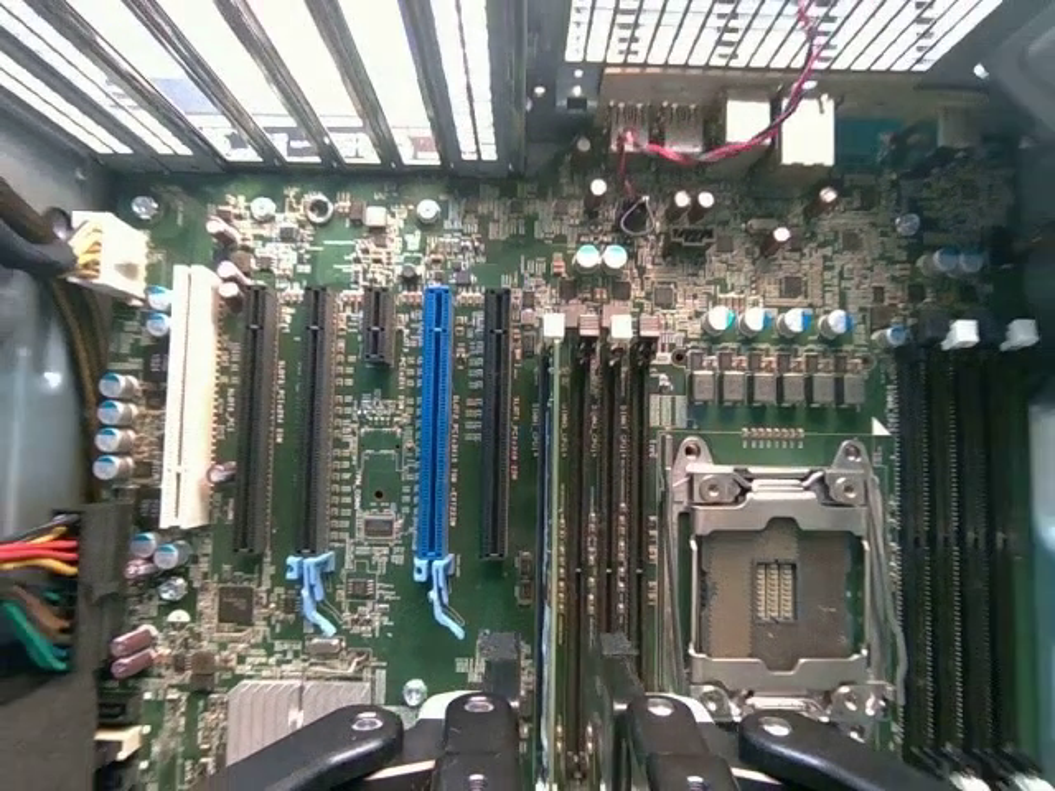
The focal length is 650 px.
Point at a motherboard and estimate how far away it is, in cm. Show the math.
Location: (455, 424)
Edge pixels: (110, 493), (904, 455)
Apparent size = √((904 - 110)² + (493 - 455)²) = 795 px
Real size ≈ 27.7 cm
Depth = focal length × real size / apparent size = 650 × 27.7 / 795 = 22.6 cm
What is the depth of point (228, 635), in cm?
21.9
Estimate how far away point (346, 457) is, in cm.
22.5
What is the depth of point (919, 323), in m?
0.224
